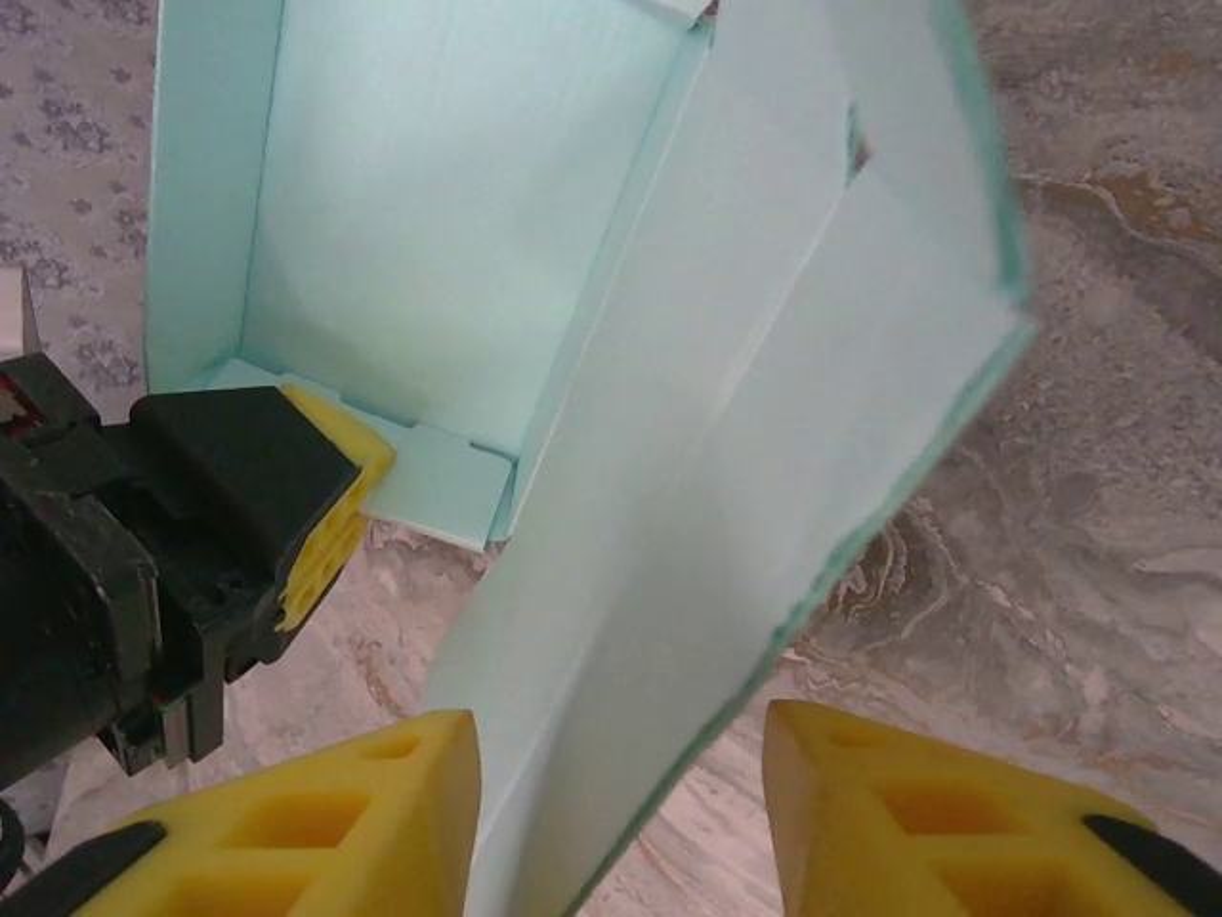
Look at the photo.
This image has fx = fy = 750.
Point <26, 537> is 0.188 m above the table.
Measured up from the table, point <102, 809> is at 0.000 m.
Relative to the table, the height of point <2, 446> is 0.197 m.
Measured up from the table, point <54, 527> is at 0.190 m.
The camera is 0.238 m above the table.
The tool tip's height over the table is 0.157 m.
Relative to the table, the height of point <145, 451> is 0.164 m.
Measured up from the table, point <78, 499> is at 0.186 m.
